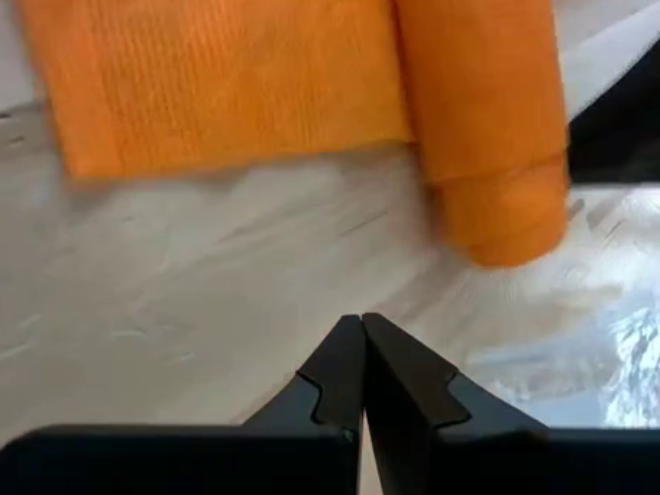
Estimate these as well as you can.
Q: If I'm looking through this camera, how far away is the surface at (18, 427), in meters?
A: about 0.099 m
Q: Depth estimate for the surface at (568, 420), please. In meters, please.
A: about 0.243 m
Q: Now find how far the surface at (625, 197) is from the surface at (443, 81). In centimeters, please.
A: about 18.3 cm
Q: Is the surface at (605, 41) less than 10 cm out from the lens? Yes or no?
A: no
